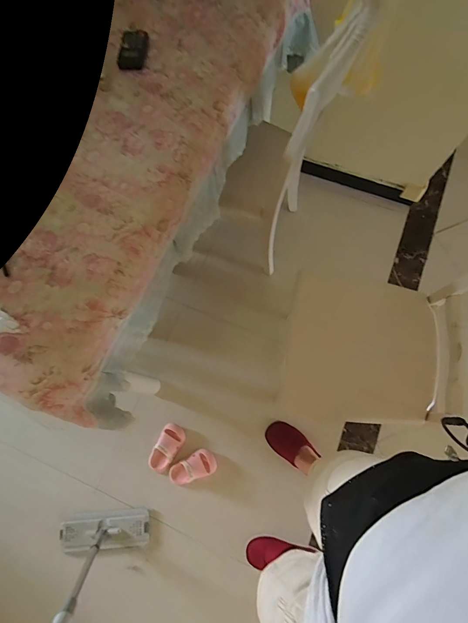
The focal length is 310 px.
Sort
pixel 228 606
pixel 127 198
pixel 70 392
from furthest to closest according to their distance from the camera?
pixel 228 606
pixel 127 198
pixel 70 392

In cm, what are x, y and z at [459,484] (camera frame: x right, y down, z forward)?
(17.8, 13.6, 24.6)

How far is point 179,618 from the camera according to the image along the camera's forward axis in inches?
43.19

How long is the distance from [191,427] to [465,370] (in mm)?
945

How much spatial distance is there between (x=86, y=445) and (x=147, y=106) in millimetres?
1185

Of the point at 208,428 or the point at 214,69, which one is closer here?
the point at 214,69

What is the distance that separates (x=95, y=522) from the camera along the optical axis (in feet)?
3.832

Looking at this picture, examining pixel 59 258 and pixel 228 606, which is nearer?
pixel 59 258

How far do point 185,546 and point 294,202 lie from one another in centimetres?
153.6

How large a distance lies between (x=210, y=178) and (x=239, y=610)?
1404mm

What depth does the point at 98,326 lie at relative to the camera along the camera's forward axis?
0.598 m

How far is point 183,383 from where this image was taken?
1.312 meters

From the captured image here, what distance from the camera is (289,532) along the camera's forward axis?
1113mm

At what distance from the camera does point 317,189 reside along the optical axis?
5.118ft

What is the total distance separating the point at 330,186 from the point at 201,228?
41.28 inches

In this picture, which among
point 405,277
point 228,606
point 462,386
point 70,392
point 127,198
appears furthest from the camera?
point 405,277

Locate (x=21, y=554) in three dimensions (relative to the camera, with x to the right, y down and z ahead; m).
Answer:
(-0.906, 1.037, 1.334)

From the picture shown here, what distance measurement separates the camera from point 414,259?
4.949 feet

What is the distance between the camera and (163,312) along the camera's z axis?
1407 millimetres

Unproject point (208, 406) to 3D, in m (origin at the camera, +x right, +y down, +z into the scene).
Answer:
(-0.107, 0.395, 1.291)

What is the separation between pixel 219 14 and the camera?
0.789 meters

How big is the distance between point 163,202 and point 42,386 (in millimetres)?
427

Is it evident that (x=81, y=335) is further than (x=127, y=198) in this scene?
No
